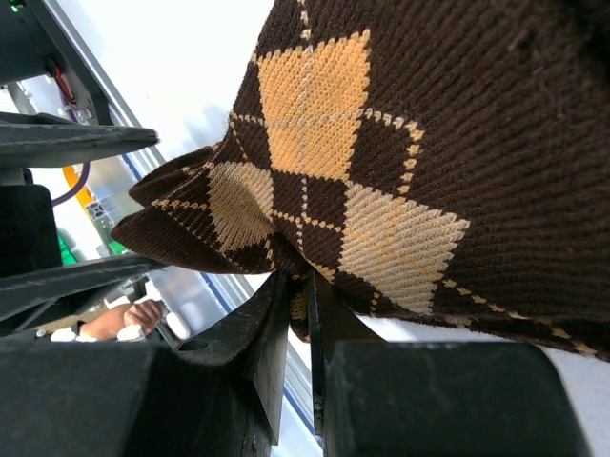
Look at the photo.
1. Distance of the socks at (382, 162) relative to the surface at (468, 113)?
2.2 centimetres
2. Distance of the socks at (382, 162) from the lens?
[a] 13.6 centimetres
[b] 7.9 centimetres
[b] 7.9 centimetres
3. Give the depth of the surface at (175, 39) relative to the camera.
[a] 16.2 centimetres
[b] 11.2 centimetres
[a] 16.2 centimetres
4. Of the surface at (214, 123) and the surface at (48, 297), which lies nearer to the camera?
[a] the surface at (214, 123)
[b] the surface at (48, 297)
[b] the surface at (48, 297)
